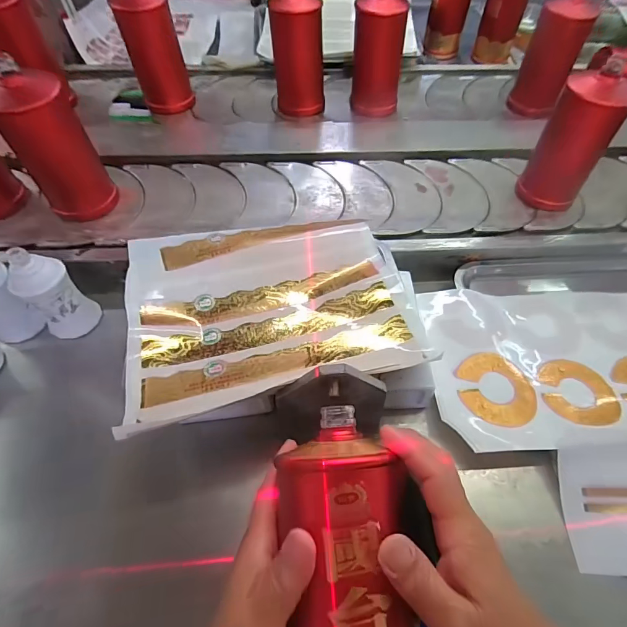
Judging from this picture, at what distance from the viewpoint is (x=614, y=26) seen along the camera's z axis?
1070 mm

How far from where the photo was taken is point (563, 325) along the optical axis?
471 millimetres

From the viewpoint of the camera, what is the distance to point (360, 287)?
456 mm

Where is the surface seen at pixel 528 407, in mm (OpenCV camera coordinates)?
(231, 100, 398)

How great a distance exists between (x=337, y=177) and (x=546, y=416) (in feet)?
1.485

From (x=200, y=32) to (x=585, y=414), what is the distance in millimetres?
1107

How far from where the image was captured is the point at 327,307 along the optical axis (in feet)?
1.481

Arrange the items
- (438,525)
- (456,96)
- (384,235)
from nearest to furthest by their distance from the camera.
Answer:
(438,525)
(384,235)
(456,96)

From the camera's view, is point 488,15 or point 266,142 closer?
point 266,142

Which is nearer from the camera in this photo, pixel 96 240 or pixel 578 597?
pixel 578 597

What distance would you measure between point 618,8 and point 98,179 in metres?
1.427

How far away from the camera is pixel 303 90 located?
0.713 m

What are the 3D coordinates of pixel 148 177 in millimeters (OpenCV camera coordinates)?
(-255, -211, 632)

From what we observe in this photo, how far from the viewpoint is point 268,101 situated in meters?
0.761

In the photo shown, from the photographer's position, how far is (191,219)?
589mm

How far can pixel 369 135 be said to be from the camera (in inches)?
27.74

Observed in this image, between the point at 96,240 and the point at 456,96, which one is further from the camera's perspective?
the point at 456,96

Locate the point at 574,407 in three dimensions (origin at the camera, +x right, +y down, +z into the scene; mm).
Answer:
(285, 102, 402)

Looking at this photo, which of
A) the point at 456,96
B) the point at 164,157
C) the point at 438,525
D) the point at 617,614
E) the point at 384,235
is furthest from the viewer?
the point at 456,96

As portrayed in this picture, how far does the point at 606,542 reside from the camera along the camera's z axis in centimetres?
33.6

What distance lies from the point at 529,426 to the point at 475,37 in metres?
0.931

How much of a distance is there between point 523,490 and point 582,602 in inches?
3.76

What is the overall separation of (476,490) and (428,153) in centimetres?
53.3
